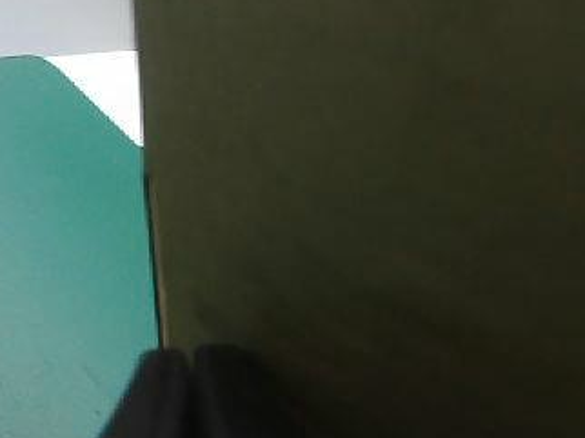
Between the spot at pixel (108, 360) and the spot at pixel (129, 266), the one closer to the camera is the spot at pixel (108, 360).
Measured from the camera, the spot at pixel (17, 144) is 843 mm away.
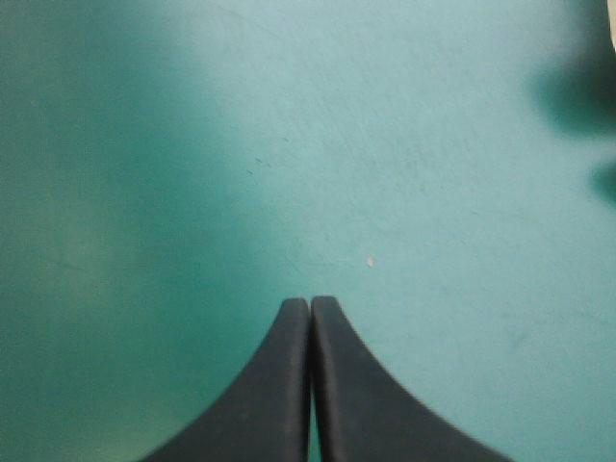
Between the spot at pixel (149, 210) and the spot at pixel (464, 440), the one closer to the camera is the spot at pixel (464, 440).
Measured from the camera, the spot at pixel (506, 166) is 377 mm away.
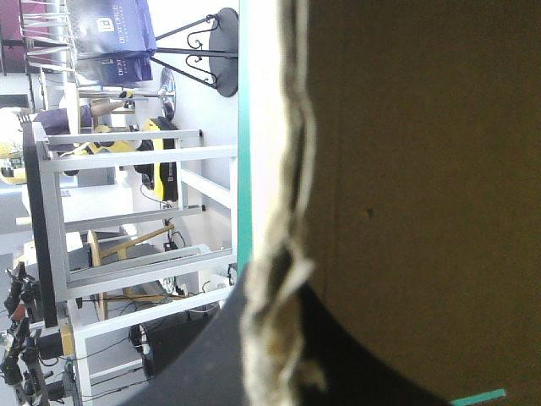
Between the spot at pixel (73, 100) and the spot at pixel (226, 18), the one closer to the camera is the spot at pixel (226, 18).
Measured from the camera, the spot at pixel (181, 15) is 2867 mm away.
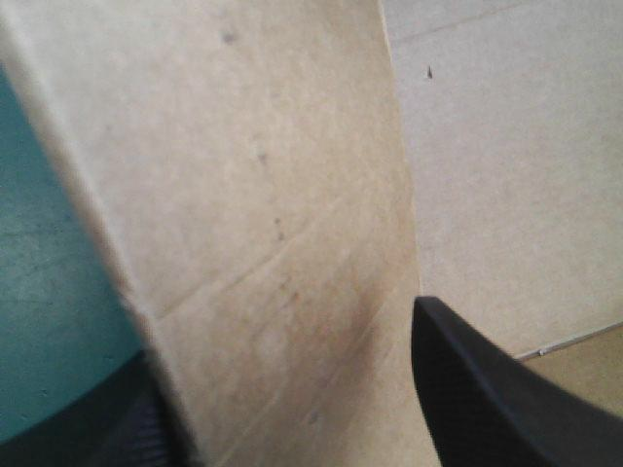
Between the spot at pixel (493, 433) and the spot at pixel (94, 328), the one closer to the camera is the spot at pixel (493, 433).
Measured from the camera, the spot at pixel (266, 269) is 99 mm away.
